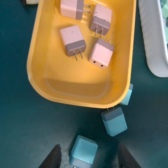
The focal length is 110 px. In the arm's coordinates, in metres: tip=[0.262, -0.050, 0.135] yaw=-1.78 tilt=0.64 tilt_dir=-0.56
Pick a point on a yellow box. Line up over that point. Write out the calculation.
Yellow box: at (31, 56)
Where the gripper would land: (75, 118)
Gap right in the image ≈ -0.066 m
Gap up in the image ≈ 0.090 m
Image right, in the arm's axes = (cos(yaw), sin(yaw)) = (cos(-1.78), sin(-1.78)) = (-0.208, -0.978)
Image up, in the arm's axes = (-sin(yaw), cos(yaw)) = (0.978, -0.208)
Move = gap right * image right + gap up * image up = -0.066 * (-0.208, -0.978) + 0.090 * (0.978, -0.208) = (0.102, 0.046) m
New position = tip + move = (0.262, -0.050) + (0.102, 0.046) = (0.364, -0.004) m
Distance to move = sqrt(0.102^2 + 0.046^2) = 0.112 m
Lined up already (within 0.02 m)? 0.112 >= 0.02, so no
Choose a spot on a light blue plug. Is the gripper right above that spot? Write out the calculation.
Light blue plug: at (83, 151)
Where the gripper would land: (75, 118)
Gap right in the image ≈ 0.013 m
Gap up in the image ≈ -0.051 m
Image right, in the arm's axes = (cos(yaw), sin(yaw)) = (cos(-1.78), sin(-1.78)) = (-0.208, -0.978)
Image up, in the arm's axes = (-sin(yaw), cos(yaw)) = (0.978, -0.208)
Move = gap right * image right + gap up * image up = 0.013 * (-0.208, -0.978) + (-0.051) * (0.978, -0.208) = (-0.053, -0.002) m
New position = tip + move = (0.262, -0.050) + (-0.053, -0.002) = (0.209, -0.052) m
Distance to move = sqrt((-0.053)^2 + (-0.002)^2) = 0.053 m
Lined up (within 0.02 m)? 0.053 >= 0.02, so no
